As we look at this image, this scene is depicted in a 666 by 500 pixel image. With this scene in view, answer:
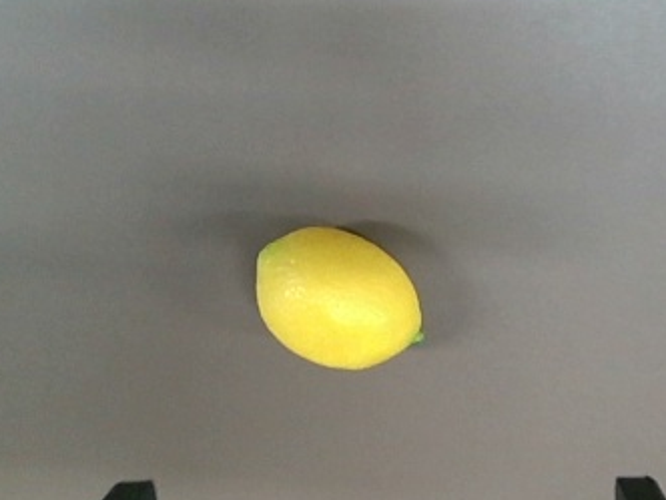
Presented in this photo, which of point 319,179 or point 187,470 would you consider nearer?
point 319,179

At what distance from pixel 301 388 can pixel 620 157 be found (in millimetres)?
205

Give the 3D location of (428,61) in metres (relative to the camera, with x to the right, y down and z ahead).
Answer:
(0.044, -0.088, 0.355)

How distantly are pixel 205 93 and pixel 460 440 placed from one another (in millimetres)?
224

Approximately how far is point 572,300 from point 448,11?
15.5 centimetres

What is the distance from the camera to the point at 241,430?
0.44m

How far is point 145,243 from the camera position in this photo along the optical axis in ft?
1.35

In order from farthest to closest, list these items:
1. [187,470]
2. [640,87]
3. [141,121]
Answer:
[187,470] → [141,121] → [640,87]

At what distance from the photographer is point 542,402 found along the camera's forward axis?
1.326 ft

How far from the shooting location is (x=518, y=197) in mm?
369

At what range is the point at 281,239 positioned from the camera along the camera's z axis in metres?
0.37

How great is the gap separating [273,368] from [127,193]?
117 millimetres

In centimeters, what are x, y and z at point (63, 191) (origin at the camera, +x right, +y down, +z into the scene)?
(-13.4, -3.0, 41.0)

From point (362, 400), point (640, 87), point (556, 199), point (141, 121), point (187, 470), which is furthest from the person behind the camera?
point (187, 470)

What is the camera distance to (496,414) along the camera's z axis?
1.348ft

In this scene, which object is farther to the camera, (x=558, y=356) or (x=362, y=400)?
(x=362, y=400)

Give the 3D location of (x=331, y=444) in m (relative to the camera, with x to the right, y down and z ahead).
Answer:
(0.001, 0.106, 0.434)

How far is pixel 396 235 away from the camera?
38.7 cm

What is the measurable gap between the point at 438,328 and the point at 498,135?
0.345ft

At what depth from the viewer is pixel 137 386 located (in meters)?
0.44

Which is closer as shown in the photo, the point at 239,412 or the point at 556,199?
the point at 556,199

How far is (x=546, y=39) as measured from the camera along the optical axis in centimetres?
34.1

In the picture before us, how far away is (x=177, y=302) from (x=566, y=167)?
0.21 meters
